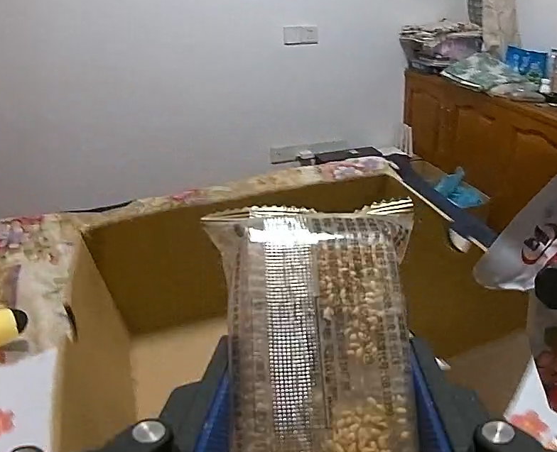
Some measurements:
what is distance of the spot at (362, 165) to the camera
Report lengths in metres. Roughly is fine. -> 1.5 m
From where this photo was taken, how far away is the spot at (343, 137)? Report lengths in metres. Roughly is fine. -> 2.2 m
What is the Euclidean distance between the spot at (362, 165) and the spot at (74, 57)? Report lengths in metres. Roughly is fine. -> 1.3 m
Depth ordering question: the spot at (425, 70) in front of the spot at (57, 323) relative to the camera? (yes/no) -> no
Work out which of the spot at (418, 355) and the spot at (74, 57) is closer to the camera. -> the spot at (418, 355)
